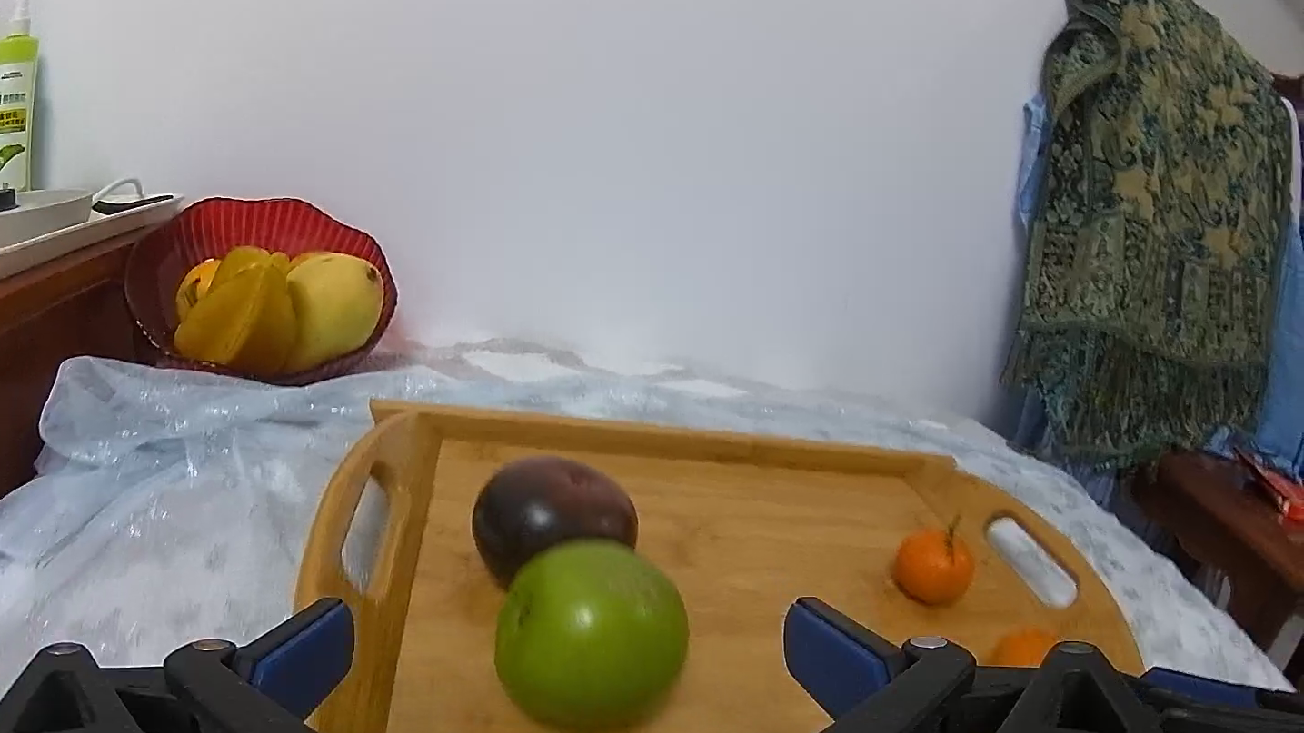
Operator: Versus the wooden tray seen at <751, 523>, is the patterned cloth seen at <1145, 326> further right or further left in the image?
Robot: Right.
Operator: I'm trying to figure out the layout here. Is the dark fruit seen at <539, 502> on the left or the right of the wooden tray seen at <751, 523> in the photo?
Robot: Left.
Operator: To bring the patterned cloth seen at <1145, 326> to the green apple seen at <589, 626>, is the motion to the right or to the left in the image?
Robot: Left.
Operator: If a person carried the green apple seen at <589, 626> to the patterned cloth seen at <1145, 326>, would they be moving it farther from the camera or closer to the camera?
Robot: Farther.
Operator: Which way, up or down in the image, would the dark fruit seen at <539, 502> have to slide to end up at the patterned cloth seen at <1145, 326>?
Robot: Up.
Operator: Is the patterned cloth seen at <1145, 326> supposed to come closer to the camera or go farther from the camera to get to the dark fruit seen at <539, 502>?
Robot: Closer.
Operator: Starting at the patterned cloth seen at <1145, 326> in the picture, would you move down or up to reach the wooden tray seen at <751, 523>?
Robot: Down.
